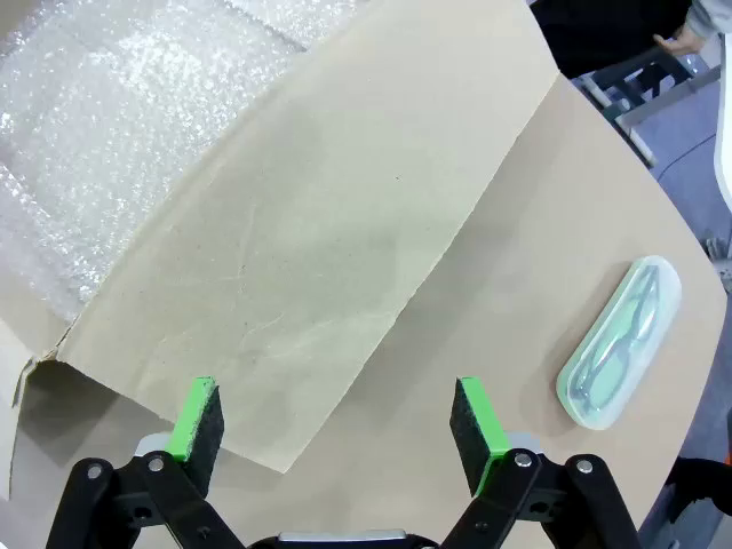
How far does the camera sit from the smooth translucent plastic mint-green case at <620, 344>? 28cm
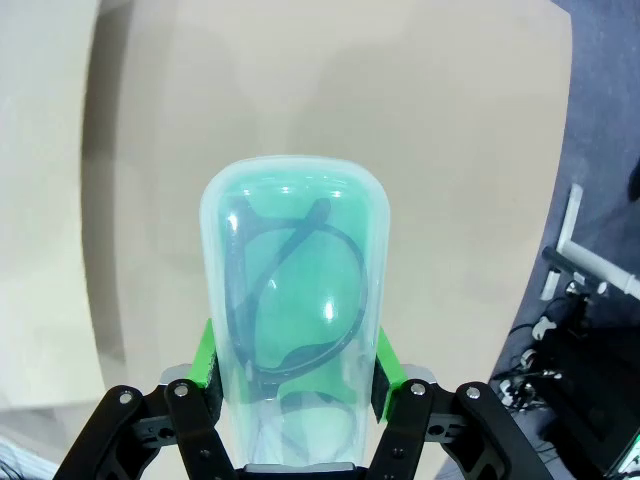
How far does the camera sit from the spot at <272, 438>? 13cm
